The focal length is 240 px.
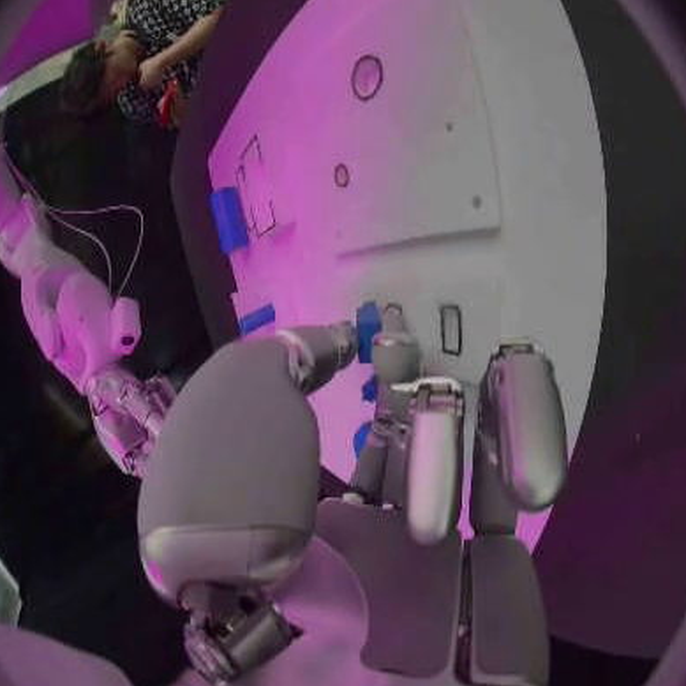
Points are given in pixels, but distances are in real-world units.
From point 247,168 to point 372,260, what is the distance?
140mm

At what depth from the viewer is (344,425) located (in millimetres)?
235

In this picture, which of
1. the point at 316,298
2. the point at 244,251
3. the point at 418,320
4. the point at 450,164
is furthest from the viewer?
the point at 244,251

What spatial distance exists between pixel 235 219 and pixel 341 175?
152mm

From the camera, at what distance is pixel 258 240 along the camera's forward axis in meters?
0.236

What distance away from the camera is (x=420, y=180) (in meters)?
0.105

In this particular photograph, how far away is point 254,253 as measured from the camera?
24.9cm

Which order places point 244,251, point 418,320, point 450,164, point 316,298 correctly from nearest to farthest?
point 450,164 → point 418,320 → point 316,298 → point 244,251

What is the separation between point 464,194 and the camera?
0.306ft

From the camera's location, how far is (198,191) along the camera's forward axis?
12.89 inches

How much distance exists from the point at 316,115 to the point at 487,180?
0.112 m

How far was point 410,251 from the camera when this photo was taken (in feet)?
0.417

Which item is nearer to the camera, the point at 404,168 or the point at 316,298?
the point at 404,168

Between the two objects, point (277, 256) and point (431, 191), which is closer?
point (431, 191)

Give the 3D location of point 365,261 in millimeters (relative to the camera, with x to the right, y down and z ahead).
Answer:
(15, -42, 150)

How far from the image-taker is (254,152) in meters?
0.168

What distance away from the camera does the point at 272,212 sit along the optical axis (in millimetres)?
175

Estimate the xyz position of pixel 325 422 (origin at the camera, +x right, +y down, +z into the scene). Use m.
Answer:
(-0.020, 0.071, 0.259)

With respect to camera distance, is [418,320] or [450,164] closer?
[450,164]

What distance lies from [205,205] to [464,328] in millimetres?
392

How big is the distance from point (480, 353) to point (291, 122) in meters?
0.178

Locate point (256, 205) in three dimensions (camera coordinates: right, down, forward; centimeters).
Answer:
(-7.6, -9.9, 19.0)

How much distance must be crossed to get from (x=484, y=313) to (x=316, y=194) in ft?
0.410
